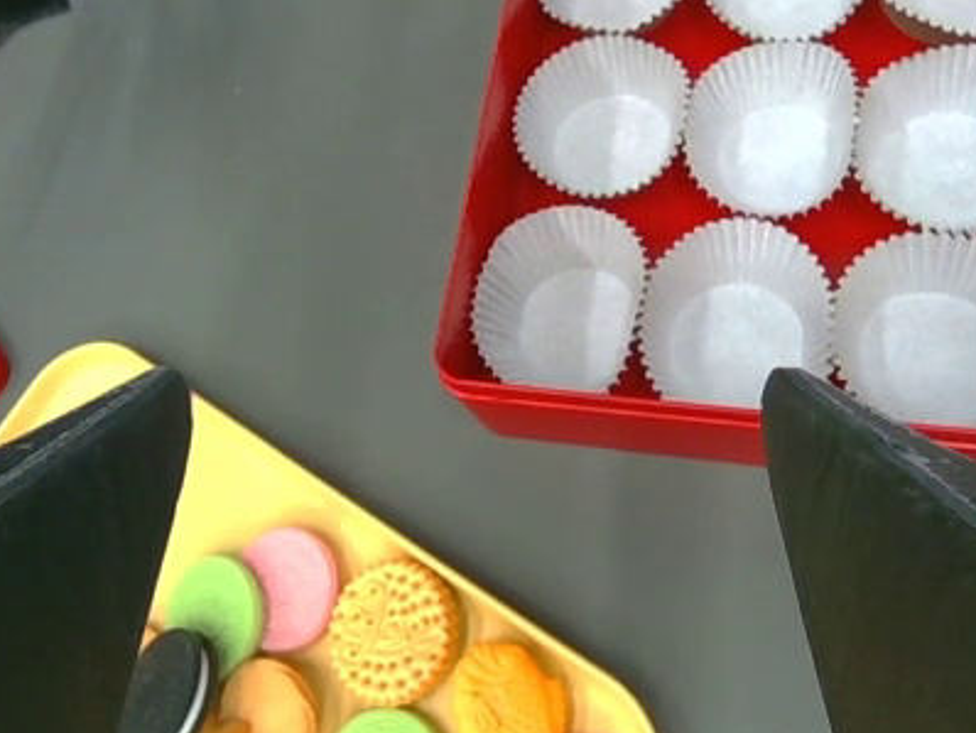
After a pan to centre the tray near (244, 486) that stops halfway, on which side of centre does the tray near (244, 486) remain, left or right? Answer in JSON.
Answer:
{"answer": "left"}
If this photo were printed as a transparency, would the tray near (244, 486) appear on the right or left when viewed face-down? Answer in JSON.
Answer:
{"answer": "right"}
